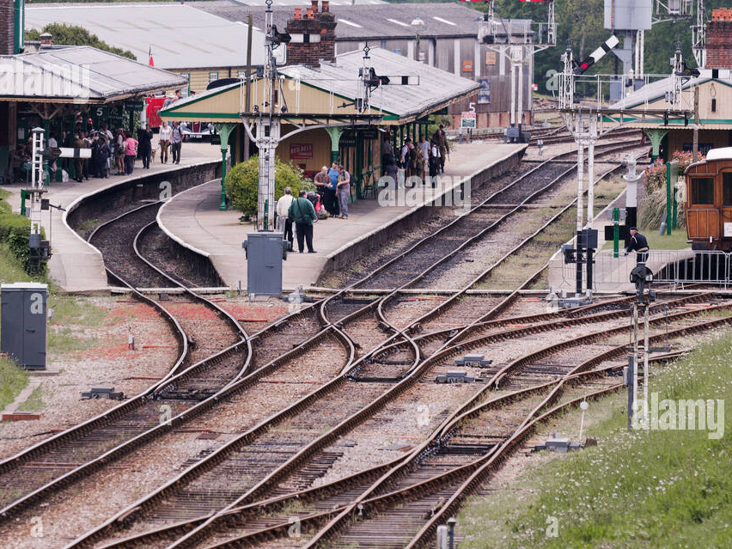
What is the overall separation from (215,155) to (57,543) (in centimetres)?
4548

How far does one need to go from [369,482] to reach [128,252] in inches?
814

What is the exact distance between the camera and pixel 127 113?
57.2 meters

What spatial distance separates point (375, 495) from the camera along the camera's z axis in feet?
56.7

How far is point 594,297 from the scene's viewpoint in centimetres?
3132

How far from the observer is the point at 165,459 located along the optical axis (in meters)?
18.9

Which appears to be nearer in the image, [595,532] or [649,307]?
[595,532]

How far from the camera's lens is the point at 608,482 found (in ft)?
52.8

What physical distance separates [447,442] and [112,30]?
58.7 metres

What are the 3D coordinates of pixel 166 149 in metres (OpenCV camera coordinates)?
(-6.79, -4.24, 55.16)

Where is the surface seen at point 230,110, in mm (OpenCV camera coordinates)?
(-3618, -4390, 43310)

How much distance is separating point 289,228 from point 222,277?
3.13 meters

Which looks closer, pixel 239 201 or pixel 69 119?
pixel 239 201

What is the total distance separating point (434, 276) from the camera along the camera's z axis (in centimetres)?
3476

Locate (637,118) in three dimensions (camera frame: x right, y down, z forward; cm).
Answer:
(662, -380, 3908)

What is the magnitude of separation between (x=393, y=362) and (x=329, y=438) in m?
5.23

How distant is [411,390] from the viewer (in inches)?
918

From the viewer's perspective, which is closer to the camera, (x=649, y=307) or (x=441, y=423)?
(x=441, y=423)

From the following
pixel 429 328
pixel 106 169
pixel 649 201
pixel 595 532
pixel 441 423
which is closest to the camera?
pixel 595 532

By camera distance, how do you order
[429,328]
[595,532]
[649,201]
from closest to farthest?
[595,532], [429,328], [649,201]

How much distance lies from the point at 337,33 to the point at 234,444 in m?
57.9

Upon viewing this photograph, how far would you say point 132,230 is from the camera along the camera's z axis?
41.2m

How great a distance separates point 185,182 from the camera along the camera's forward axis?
175ft
